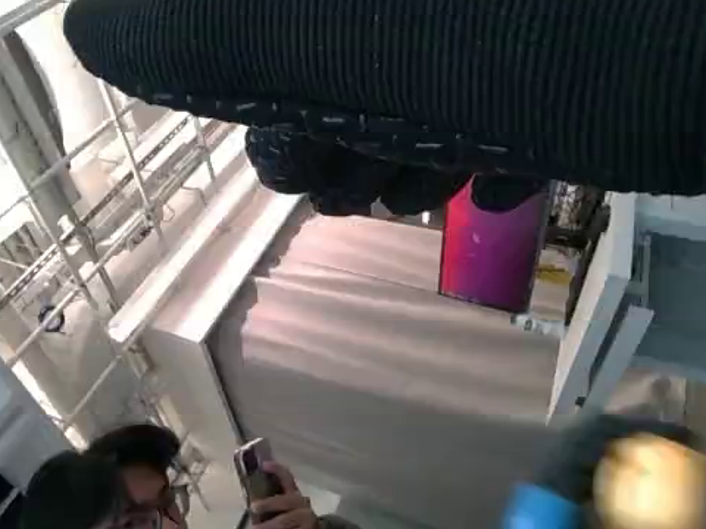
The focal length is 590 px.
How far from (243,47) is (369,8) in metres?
0.02

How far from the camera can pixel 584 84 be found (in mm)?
65

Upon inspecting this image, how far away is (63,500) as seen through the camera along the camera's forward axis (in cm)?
65.5

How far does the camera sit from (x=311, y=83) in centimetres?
7.2

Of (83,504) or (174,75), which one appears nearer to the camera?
(174,75)

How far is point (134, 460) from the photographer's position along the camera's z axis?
72.1 cm

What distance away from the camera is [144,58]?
7.7cm

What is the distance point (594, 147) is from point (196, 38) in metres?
0.05

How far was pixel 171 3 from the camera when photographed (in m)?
0.07

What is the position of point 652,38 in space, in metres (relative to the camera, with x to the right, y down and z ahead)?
(0.031, -0.023, 0.061)

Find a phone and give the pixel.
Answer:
(250,485)

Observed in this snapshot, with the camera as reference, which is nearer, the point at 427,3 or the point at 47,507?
the point at 427,3

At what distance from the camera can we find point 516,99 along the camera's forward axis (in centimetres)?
6.7

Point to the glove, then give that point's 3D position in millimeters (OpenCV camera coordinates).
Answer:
(493,53), at (16, -23, 66)

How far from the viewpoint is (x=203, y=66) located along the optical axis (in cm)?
7.6

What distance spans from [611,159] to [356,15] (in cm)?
3.3

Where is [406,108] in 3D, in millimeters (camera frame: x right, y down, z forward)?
(6, -19, 71)

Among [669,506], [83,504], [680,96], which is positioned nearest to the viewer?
[680,96]

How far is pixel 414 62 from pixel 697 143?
0.105ft
